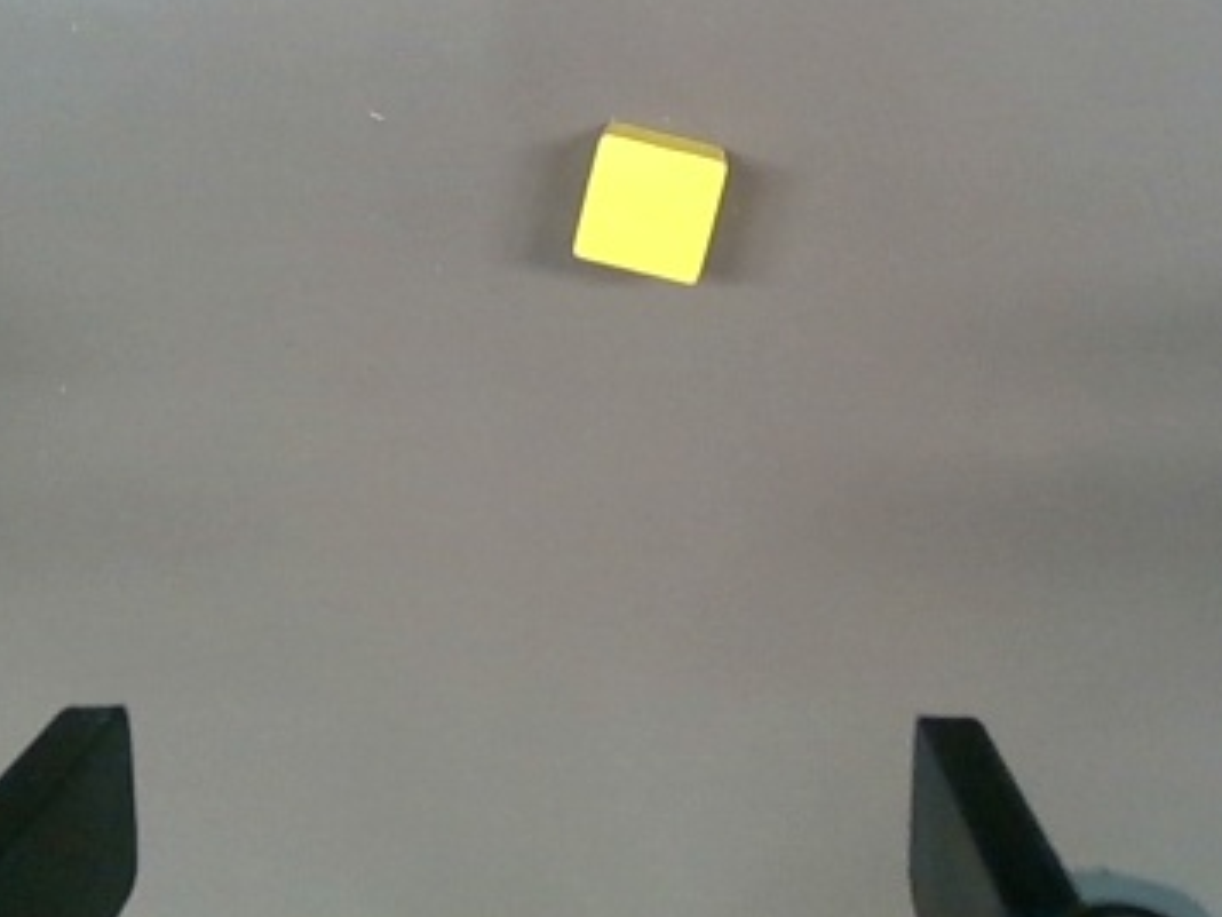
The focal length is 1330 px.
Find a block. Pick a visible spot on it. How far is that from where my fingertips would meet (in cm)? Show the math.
Where the fingertips would meet: pixel (535, 750), depth ≈ 16.4 cm
Block: pixel (657, 183), depth ≈ 50.7 cm
Ahead = object depth − fingertip depth = 50.7 − 16.4 = 34.3 cm
Right of the fingertips ≈ 2.4 cm
Down from the fingertips ≈ -9.1 cm
Straight-line distance = √(ahead² + right² + down²) = √(34.3² + 2.4² + (-9.1)²) = 35.6 cm
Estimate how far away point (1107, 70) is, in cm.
53.6
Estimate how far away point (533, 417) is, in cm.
58.1
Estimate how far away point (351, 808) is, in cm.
62.8
